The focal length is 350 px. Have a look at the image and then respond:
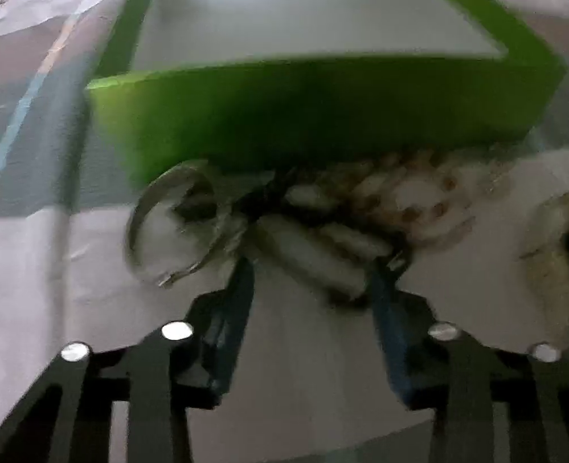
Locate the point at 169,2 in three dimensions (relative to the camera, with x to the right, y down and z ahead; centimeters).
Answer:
(-10.8, -19.8, 25.1)

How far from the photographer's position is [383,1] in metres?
0.265

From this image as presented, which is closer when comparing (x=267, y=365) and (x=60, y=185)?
(x=267, y=365)

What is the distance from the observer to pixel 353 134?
17.8cm

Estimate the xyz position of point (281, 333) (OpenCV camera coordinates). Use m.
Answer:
(-0.002, 0.046, 0.153)

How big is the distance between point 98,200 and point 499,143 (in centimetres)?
26.7

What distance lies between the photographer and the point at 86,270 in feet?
0.527

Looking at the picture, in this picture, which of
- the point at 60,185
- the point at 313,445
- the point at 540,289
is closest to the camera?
the point at 313,445

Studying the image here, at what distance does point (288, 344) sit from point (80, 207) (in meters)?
0.136

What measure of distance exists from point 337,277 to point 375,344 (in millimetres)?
37

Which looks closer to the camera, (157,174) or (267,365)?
(267,365)

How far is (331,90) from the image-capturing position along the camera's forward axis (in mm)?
148

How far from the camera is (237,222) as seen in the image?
176 millimetres

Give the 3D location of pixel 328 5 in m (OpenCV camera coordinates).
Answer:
(0.038, -0.198, 0.263)

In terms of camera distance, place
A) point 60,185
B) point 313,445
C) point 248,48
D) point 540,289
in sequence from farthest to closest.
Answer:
point 248,48 > point 60,185 > point 540,289 > point 313,445

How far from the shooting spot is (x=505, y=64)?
146mm

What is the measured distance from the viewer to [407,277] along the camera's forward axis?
167 mm

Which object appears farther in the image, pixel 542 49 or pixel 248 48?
pixel 248 48

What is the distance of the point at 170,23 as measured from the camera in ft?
0.841

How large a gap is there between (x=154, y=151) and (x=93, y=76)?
0.049 metres

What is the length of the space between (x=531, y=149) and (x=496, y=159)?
0.147 ft

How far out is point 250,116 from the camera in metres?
0.154

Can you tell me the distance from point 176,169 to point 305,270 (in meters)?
0.082
